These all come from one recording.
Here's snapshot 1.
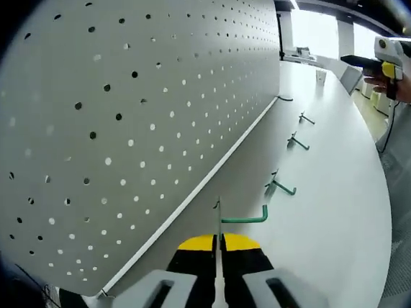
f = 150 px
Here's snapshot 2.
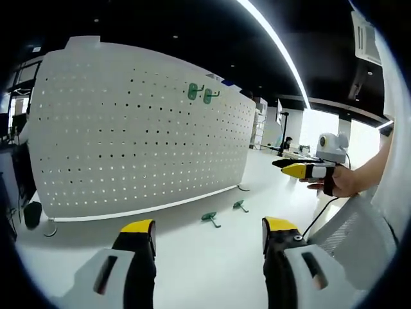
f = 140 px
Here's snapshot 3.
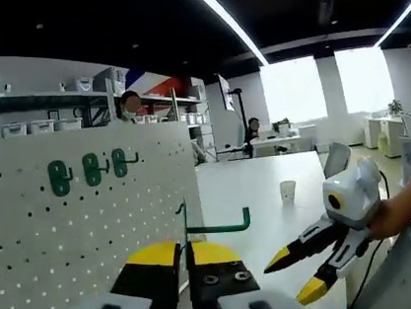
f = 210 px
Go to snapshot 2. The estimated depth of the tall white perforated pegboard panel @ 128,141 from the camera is 0.247 m.
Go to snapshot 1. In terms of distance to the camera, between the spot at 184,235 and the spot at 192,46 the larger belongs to the spot at 184,235.
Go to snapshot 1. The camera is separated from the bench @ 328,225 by 0.139 m.
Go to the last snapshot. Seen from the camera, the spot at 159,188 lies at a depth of 0.375 m.
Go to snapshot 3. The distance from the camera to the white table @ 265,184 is 1.101 m.
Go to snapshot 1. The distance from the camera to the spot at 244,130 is 0.311 m.
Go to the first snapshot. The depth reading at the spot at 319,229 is 0.139 m.
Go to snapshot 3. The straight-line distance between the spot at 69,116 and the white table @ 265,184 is 2.800 m.
